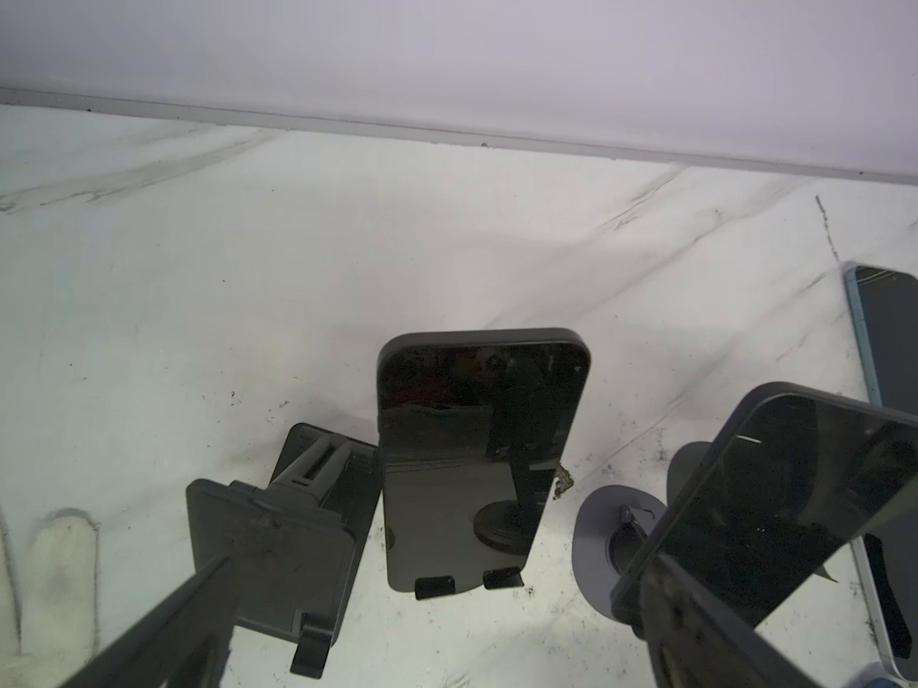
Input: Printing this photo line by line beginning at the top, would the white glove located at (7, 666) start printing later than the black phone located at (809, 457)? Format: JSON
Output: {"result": "yes"}
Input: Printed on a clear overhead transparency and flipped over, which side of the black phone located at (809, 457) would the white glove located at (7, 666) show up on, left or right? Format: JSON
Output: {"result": "right"}
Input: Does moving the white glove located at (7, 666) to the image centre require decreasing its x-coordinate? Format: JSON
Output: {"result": "no"}
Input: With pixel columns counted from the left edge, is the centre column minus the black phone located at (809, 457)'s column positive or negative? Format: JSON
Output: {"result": "negative"}
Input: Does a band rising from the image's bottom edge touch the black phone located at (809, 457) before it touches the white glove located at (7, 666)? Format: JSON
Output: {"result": "no"}
